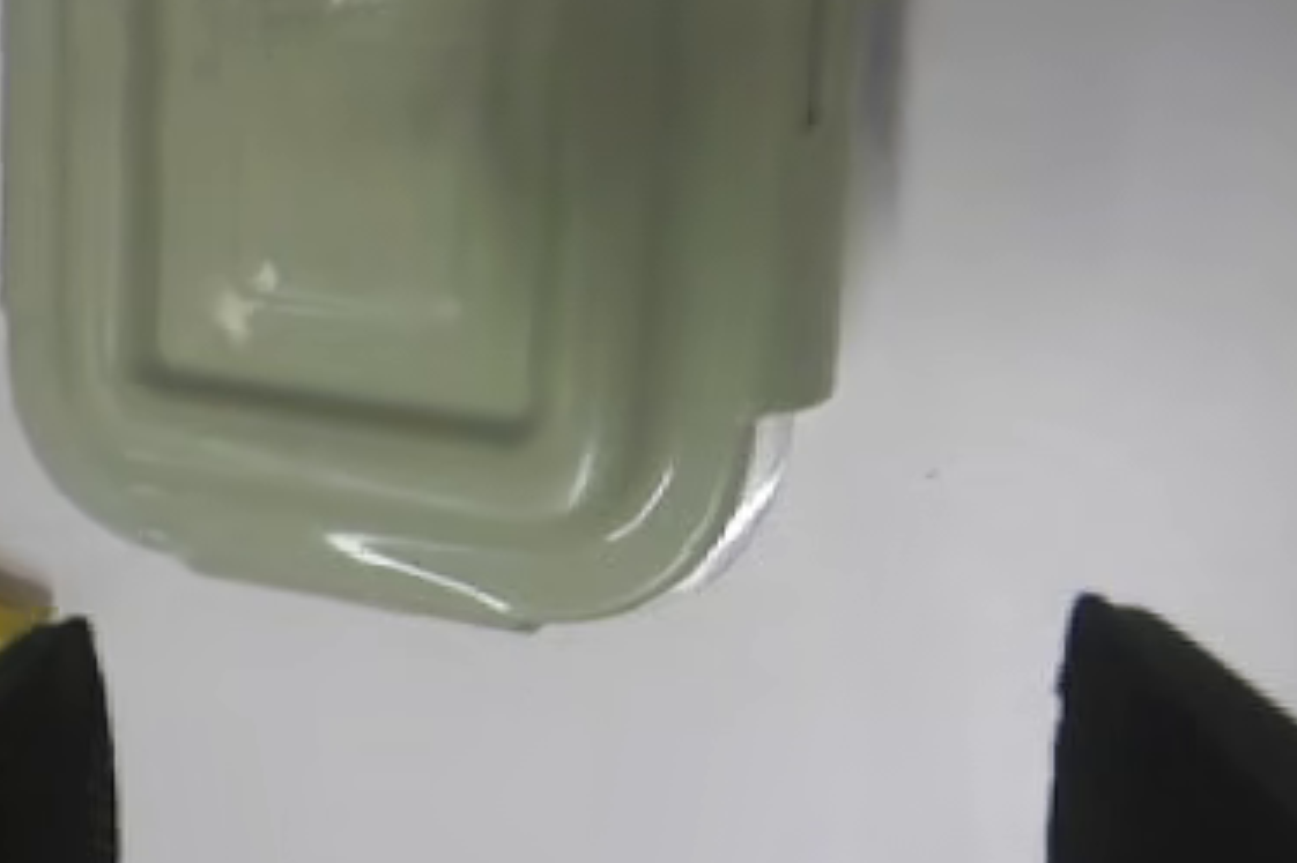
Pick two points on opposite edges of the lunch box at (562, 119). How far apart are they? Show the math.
Actual size ≈ 11.7 cm
Opposite edges: (5, 119), (896, 119)
Apparent size = 896 − 5 = 891 px
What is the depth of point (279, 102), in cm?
19.8
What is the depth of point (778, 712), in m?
0.26
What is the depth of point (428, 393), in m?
0.20
